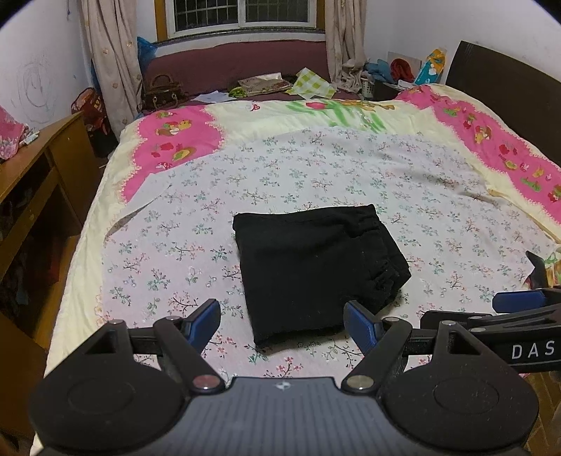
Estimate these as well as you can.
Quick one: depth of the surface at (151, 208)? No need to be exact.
22 inches

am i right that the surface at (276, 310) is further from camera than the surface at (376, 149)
No

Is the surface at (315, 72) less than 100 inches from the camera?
Yes

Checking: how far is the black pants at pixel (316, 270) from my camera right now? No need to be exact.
15 inches

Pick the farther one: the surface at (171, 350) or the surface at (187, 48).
The surface at (187, 48)

